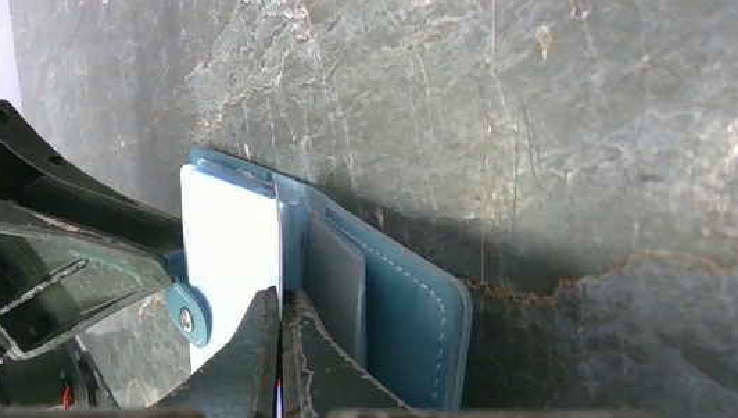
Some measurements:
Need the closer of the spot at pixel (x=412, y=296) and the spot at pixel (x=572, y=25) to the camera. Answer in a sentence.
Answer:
Between the spot at pixel (x=572, y=25) and the spot at pixel (x=412, y=296), the nearer to the camera turns out to be the spot at pixel (x=572, y=25).
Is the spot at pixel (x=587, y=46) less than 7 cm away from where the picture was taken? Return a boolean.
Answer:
false
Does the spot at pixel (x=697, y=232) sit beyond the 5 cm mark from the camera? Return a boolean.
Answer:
true
